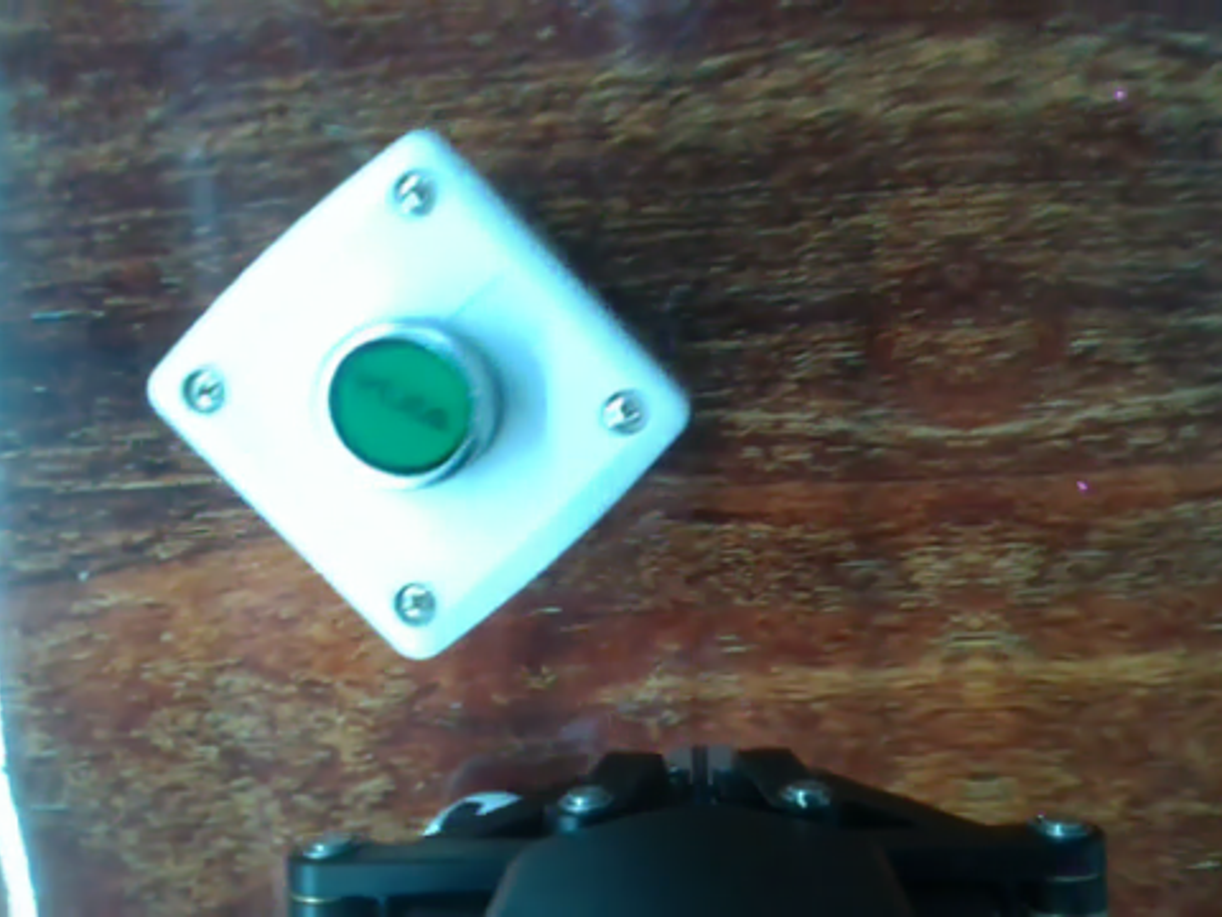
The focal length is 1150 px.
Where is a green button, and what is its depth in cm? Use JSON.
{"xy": [400, 393], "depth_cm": 19.2}
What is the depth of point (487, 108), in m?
0.272
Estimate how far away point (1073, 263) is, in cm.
27.8
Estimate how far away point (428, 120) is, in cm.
27.1
